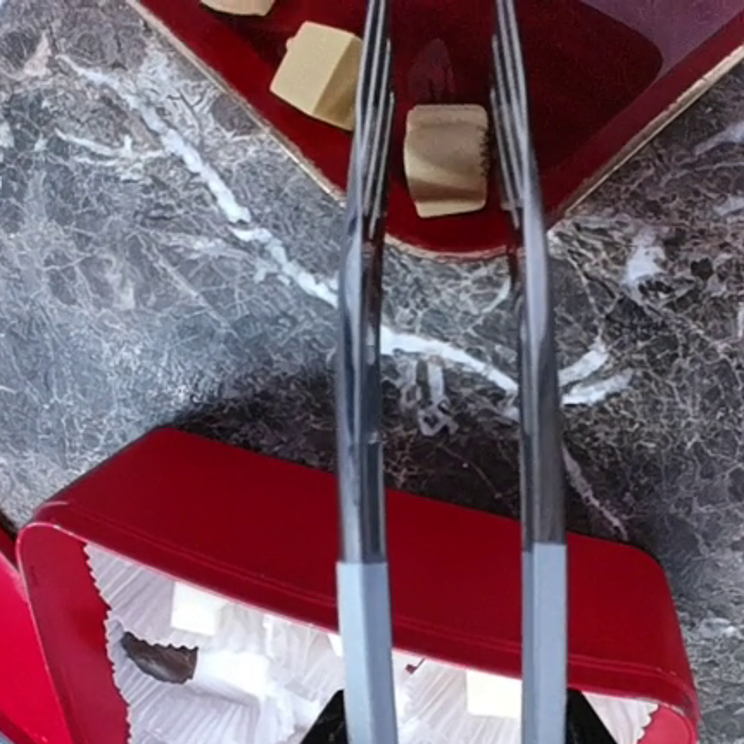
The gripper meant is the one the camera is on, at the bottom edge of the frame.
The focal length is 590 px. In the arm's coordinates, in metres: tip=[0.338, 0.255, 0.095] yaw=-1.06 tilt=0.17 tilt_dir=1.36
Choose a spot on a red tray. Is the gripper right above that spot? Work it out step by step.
Red tray: pixel (615, 64)
Going straight down, the gripper lands at: (479, 591)
Offset right in the image ≈ 0.030 m
Offset up in the image ≈ 0.119 m
Image right, in the arm's axes = (cos(yaw), sin(yaw)) = (cos(-1.06), sin(-1.06)) = (0.489, -0.872)
Image up, in the arm's axes = (-sin(yaw), cos(yaw)) = (0.872, 0.489)
Move = offset right × image right + offset up × image up = 0.030 × (0.489, -0.872) + 0.119 × (0.872, 0.489) = (0.118, 0.032) m
Target = tip + move = (0.338, 0.255) + (0.118, 0.032) = (0.456, 0.287) m
Length of the move = √(0.118² + 0.032²) = 0.122 m
Lined up (within 0.02 m)? 0.122 ≥ 0.02, so no
